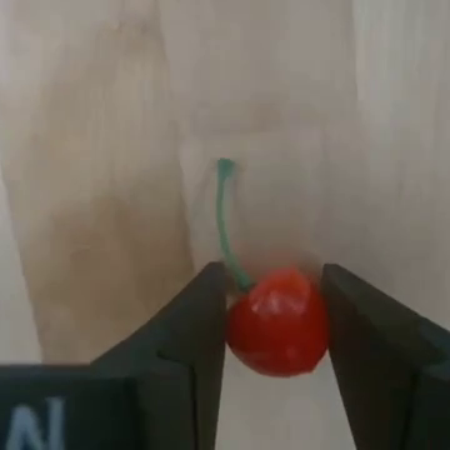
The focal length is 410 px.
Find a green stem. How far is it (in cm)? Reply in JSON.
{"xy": [221, 218], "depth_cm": 11.0}
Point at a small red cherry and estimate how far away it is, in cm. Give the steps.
Position in the image: (276, 328)
Edges: (247, 364), (319, 291)
Span in pixels = √((319 − 247)² + (364 − 291)²) = 103 px
Actual span ≈ 2.5 cm
Depth = focal length × actual span ÷ span in pixels = 410 × 2.5 ÷ 103 = 10.0 cm
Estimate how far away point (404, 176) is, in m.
0.11
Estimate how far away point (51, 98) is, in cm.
10.6
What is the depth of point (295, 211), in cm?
11.0
